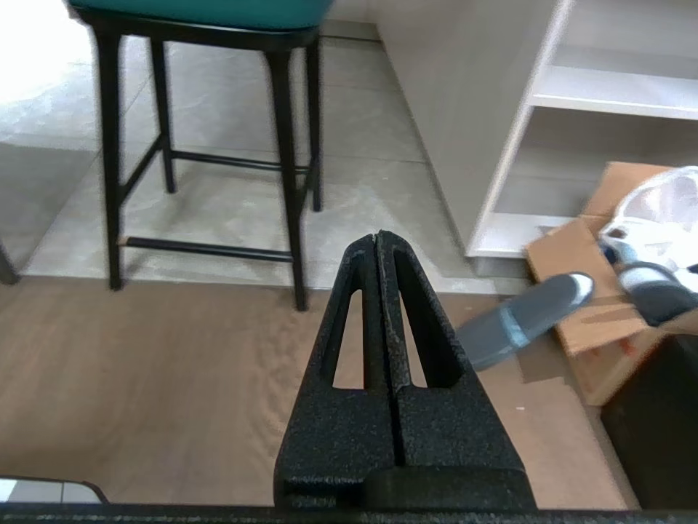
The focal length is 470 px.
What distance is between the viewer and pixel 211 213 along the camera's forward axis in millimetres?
1201

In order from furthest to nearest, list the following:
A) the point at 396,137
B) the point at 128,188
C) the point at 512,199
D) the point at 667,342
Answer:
the point at 396,137 → the point at 512,199 → the point at 128,188 → the point at 667,342

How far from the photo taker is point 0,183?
46.62 inches

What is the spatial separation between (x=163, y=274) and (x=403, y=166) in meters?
0.82

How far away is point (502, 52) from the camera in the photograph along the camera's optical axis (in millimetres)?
882

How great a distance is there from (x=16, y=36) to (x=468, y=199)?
2083 mm

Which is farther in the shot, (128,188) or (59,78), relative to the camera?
(59,78)

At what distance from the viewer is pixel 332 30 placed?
7.596 ft

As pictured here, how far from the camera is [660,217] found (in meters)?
0.88

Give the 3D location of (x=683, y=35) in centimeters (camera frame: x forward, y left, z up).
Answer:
(107.0, -75.8, 51.3)

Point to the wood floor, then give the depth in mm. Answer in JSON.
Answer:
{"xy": [89, 378], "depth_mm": 812}

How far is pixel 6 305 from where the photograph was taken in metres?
0.90

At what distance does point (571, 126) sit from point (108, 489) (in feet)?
4.21

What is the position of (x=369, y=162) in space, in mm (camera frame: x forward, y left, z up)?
(1490, -64, 316)

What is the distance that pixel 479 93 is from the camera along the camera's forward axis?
3.247 ft

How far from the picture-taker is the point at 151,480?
2.293ft

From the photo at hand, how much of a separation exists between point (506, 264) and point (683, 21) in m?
0.66

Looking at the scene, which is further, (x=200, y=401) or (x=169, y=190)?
(x=169, y=190)
